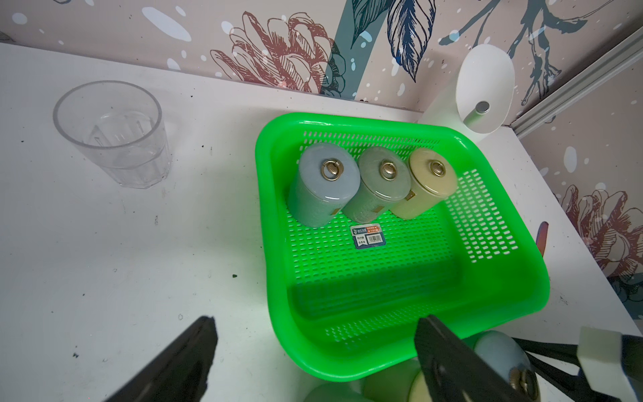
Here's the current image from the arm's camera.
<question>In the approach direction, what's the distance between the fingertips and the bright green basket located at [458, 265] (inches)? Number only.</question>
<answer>8.9</answer>
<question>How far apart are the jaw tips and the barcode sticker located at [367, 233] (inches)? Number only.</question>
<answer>10.6</answer>
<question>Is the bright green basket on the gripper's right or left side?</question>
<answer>right</answer>
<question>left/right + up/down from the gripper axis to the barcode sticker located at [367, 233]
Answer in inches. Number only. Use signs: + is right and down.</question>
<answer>3.1, 4.7</answer>
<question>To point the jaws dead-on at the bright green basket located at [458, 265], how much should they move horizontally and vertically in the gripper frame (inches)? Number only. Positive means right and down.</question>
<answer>9.3, 7.1</answer>
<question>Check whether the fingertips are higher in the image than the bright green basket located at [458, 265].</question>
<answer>no</answer>
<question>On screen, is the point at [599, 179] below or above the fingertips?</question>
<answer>above</answer>
